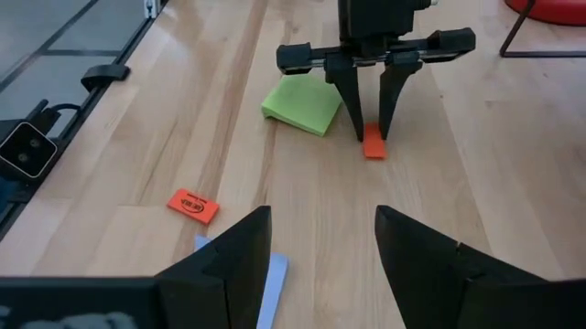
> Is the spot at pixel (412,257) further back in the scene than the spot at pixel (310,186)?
no
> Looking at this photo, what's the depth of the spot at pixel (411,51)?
Around 272 millimeters.
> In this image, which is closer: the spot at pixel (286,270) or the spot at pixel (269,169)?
That's the spot at pixel (286,270).
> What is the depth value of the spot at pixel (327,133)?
319 millimeters, roughly.
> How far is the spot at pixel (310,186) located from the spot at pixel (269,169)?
~46 millimeters
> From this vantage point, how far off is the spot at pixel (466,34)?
I'd estimate 261 millimeters.
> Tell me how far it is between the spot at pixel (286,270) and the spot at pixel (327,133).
They're about 152 millimeters apart.
